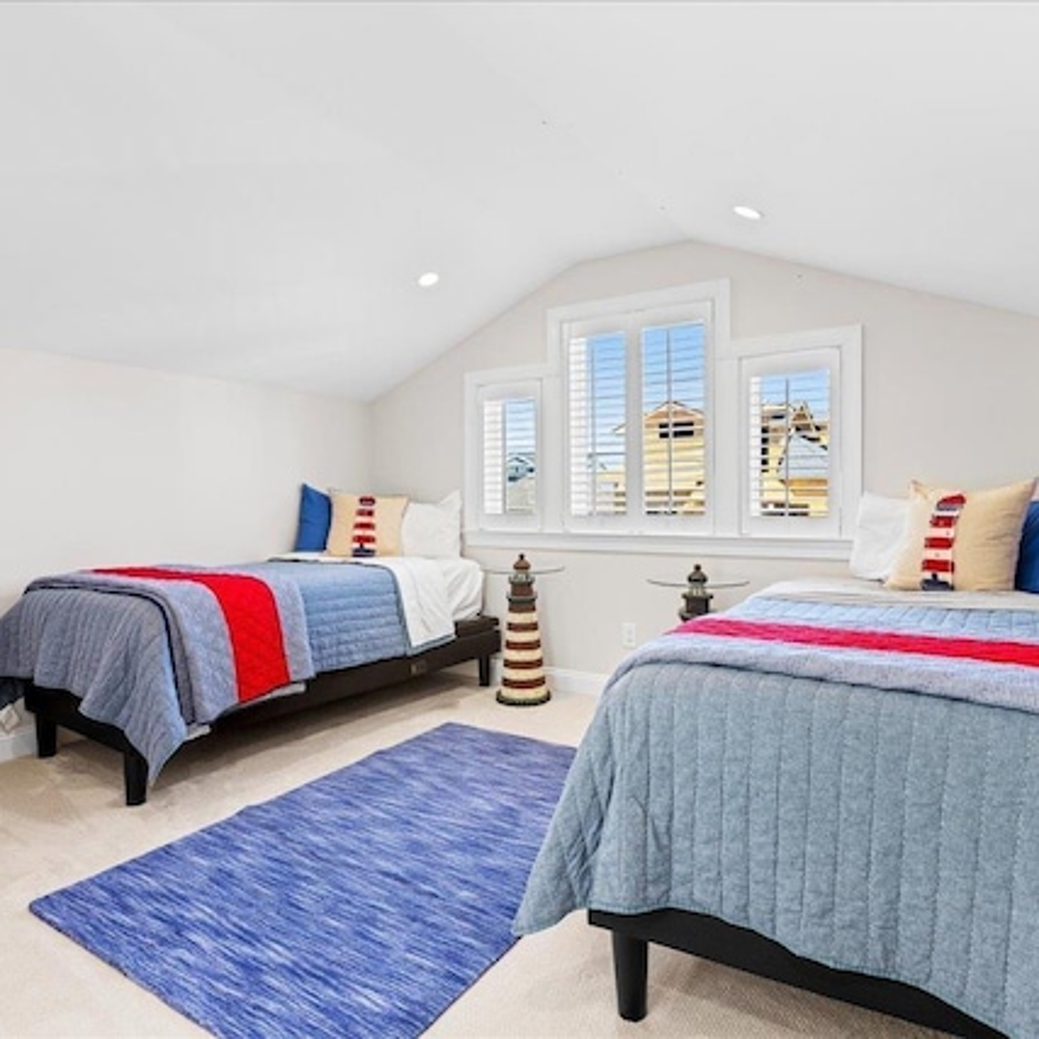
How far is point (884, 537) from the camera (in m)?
3.264
